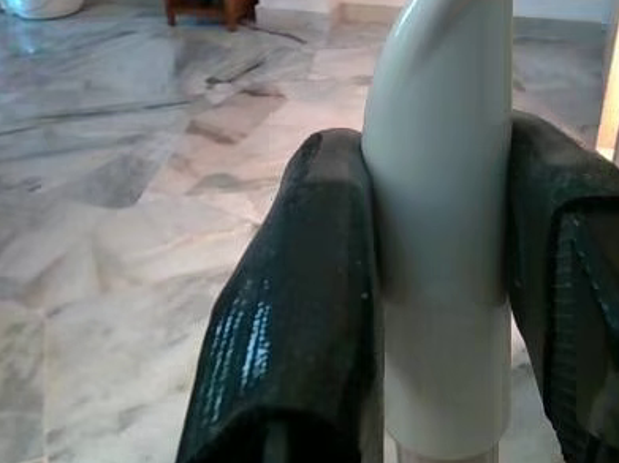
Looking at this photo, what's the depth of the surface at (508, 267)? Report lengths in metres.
The depth is 0.087 m.
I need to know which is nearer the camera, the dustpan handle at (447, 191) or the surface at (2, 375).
The dustpan handle at (447, 191) is closer to the camera.
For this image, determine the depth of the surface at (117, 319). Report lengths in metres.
Close to 1.226 m.
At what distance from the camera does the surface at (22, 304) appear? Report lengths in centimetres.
About 128.2 cm.
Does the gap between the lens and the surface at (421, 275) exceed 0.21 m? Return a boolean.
False
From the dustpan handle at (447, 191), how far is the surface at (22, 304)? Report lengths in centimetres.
I'd say 133.0 cm.
